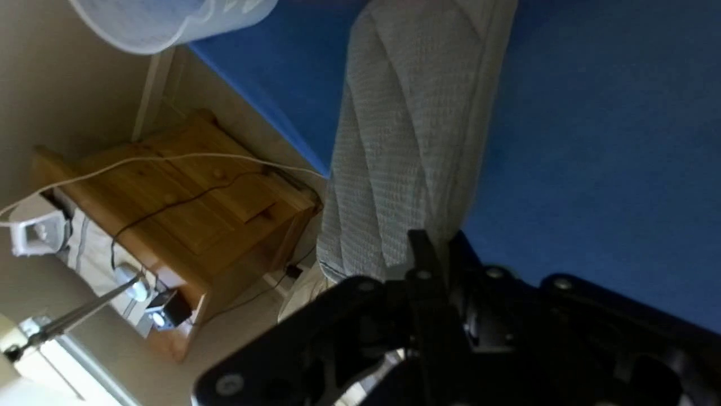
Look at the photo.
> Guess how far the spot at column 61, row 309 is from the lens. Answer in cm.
134.3 cm
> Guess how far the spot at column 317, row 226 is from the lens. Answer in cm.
172.8 cm
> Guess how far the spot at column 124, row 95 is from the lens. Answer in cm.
156.1 cm
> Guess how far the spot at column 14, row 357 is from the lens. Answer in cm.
94.0 cm
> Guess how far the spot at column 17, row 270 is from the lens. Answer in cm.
134.3 cm
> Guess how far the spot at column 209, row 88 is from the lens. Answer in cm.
160.9 cm
